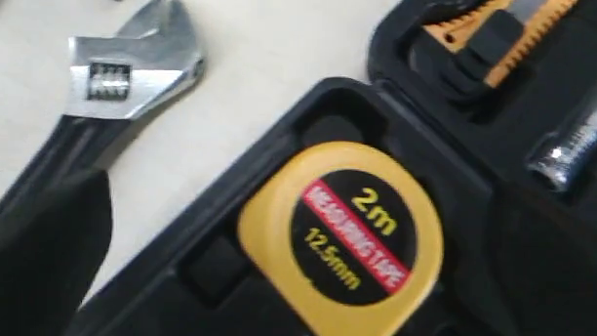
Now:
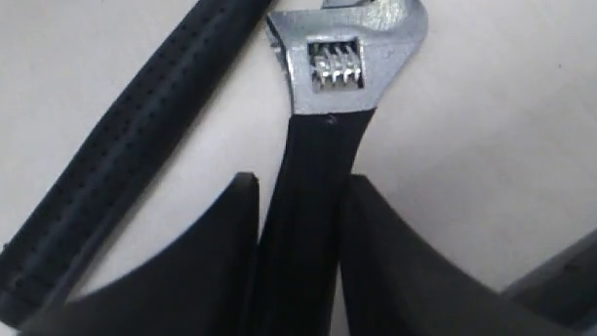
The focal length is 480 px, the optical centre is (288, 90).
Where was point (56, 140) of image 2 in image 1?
out of view
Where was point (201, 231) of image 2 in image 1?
on the gripper
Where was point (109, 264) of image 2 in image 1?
out of view
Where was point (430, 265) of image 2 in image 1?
on the gripper
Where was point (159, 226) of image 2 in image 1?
out of view
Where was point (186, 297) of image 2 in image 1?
on the gripper
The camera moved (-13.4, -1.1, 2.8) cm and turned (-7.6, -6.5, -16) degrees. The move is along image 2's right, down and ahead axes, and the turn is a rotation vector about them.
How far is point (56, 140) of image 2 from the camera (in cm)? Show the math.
Match in image 1: out of view, so can't triangulate
Depth: about 15.5 cm
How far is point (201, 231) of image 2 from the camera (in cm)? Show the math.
Match in image 1: it moves with the camera, so can't triangulate
Depth: about 8.5 cm
